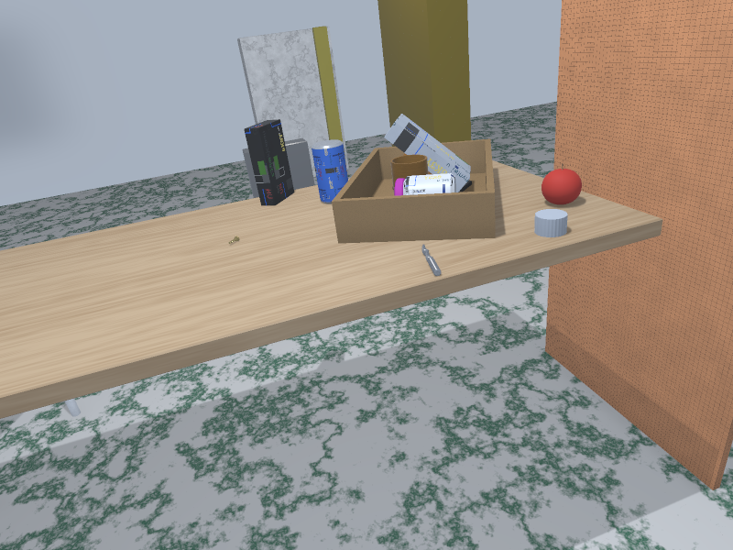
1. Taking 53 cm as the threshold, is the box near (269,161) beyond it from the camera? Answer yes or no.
yes
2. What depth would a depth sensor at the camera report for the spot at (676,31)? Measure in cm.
95.1 cm
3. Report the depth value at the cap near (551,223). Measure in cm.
74.3 cm
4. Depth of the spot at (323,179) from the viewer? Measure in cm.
101.7 cm
